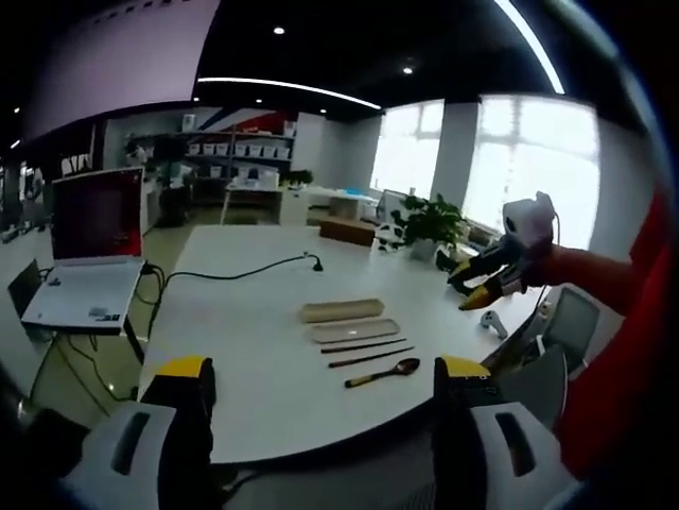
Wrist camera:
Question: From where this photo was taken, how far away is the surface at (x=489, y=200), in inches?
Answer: 89.2

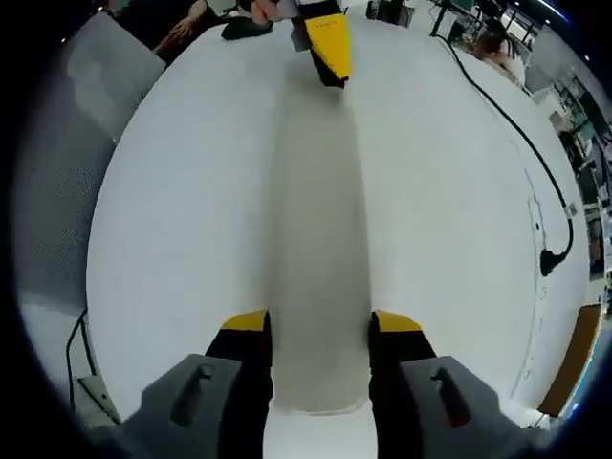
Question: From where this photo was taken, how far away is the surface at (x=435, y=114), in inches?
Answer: 7.1

